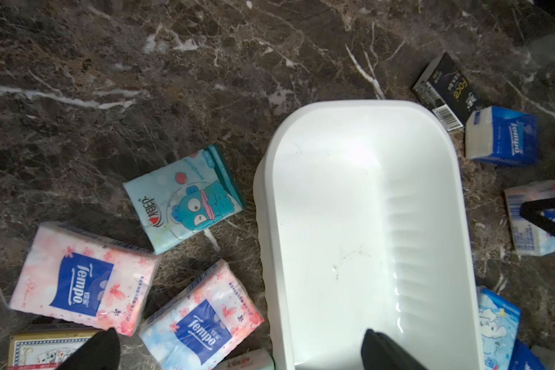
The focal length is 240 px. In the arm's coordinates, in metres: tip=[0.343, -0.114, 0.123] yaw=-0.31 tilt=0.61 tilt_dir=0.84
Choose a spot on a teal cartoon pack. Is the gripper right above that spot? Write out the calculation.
Teal cartoon pack: pixel (183, 198)
Where the gripper would land: (215, 292)
Gap right in the image ≈ -0.023 m
Gap up in the image ≈ 0.063 m
Image right, in the arm's axes = (cos(yaw), sin(yaw)) = (cos(-0.31), sin(-0.31)) = (0.952, -0.305)
Image up, in the arm's axes = (-sin(yaw), cos(yaw)) = (0.305, 0.952)
Move = gap right * image right + gap up * image up = -0.023 * (0.952, -0.305) + 0.063 * (0.305, 0.952) = (-0.003, 0.067) m
Target = tip + move = (0.343, -0.114) + (-0.003, 0.067) = (0.340, -0.047) m
Distance to move = sqrt((-0.003)^2 + 0.067^2) = 0.067 m
Lined up (within 0.02 m)? 0.067 >= 0.02, so no
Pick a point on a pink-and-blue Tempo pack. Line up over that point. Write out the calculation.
Pink-and-blue Tempo pack: pixel (202, 325)
Where the gripper would land: (215, 292)
Gap right in the image ≈ -0.009 m
Gap up in the image ≈ -0.021 m
Image right, in the arm's axes = (cos(yaw), sin(yaw)) = (cos(-0.31), sin(-0.31)) = (0.952, -0.305)
Image up, in the arm's axes = (-sin(yaw), cos(yaw)) = (0.305, 0.952)
Move = gap right * image right + gap up * image up = -0.009 * (0.952, -0.305) + (-0.021) * (0.305, 0.952) = (-0.015, -0.017) m
Target = tip + move = (0.343, -0.114) + (-0.015, -0.017) = (0.328, -0.131) m
Distance to move = sqrt((-0.015)^2 + (-0.017)^2) = 0.023 m
Already lined up (within 0.02 m)? 0.023 >= 0.02, so no
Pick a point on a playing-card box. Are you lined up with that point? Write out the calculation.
Playing-card box: pixel (32, 355)
Where the gripper would land: (215, 292)
Gap right in the image ≈ -0.114 m
Gap up in the image ≈ -0.032 m
Image right, in the arm's axes = (cos(yaw), sin(yaw)) = (cos(-0.31), sin(-0.31)) = (0.952, -0.305)
Image up, in the arm's axes = (-sin(yaw), cos(yaw)) = (0.305, 0.952)
Move = gap right * image right + gap up * image up = -0.114 * (0.952, -0.305) + (-0.032) * (0.305, 0.952) = (-0.118, 0.004) m
Target = tip + move = (0.343, -0.114) + (-0.118, 0.004) = (0.225, -0.110) m
Distance to move = sqrt((-0.118)^2 + 0.004^2) = 0.118 m
Lined up (within 0.02 m)? 0.118 >= 0.02, so no
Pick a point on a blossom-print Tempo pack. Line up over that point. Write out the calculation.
Blossom-print Tempo pack: pixel (83, 277)
Where the gripper would land: (215, 292)
Gap right in the image ≈ -0.083 m
Gap up in the image ≈ 0.014 m
Image right, in the arm's axes = (cos(yaw), sin(yaw)) = (cos(-0.31), sin(-0.31)) = (0.952, -0.305)
Image up, in the arm's axes = (-sin(yaw), cos(yaw)) = (0.305, 0.952)
Move = gap right * image right + gap up * image up = -0.083 * (0.952, -0.305) + 0.014 * (0.305, 0.952) = (-0.075, 0.039) m
Target = tip + move = (0.343, -0.114) + (-0.075, 0.039) = (0.268, -0.075) m
Distance to move = sqrt((-0.075)^2 + 0.039^2) = 0.085 m
Already lined up (within 0.02 m)? 0.085 >= 0.02, so no
